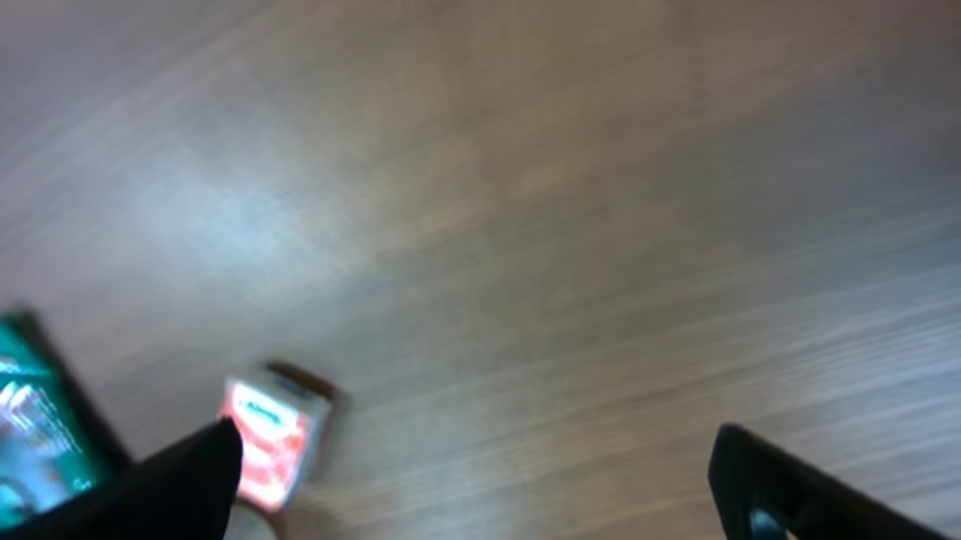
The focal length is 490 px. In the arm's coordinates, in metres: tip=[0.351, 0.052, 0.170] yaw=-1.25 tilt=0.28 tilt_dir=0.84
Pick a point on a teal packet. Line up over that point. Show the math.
Teal packet: pixel (62, 450)
Spot straight below the gripper: (523, 274)
Gap right in the image ≈ -0.305 m
Gap up in the image ≈ -0.128 m
Image right, in the arm's axes = (cos(yaw), sin(yaw)) = (cos(-1.25), sin(-1.25)) = (0.315, -0.949)
Image up, in the arm's axes = (-sin(yaw), cos(yaw)) = (0.949, 0.315)
Move = gap right × image right + gap up × image up = -0.305 × (0.315, -0.949) + (-0.128) × (0.949, 0.315) = (-0.218, 0.249) m
Goal = tip + move = (0.351, 0.052) + (-0.218, 0.249) = (0.133, 0.301) m
Distance to move = √((-0.218)² + 0.249²) = 0.331 m
Lined up before moving (within 0.02 m)? 0.331 ≥ 0.02, so no
